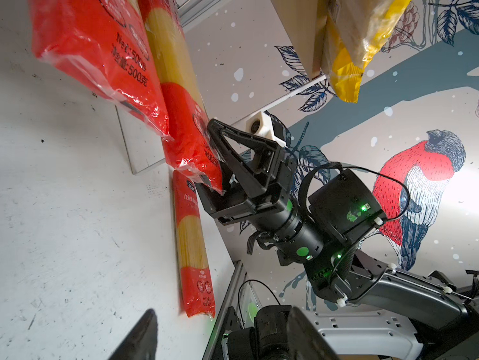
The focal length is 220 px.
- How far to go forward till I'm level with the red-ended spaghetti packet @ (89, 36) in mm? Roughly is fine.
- Roughly 61 mm ahead of the tips.
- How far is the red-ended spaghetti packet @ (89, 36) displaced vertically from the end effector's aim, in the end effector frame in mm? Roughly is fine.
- Target offset 102 mm up.
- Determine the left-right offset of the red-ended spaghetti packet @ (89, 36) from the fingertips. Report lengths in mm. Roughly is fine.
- Just about 60 mm to the left.
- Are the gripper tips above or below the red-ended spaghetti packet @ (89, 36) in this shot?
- In the shot, the gripper tips are below the red-ended spaghetti packet @ (89, 36).
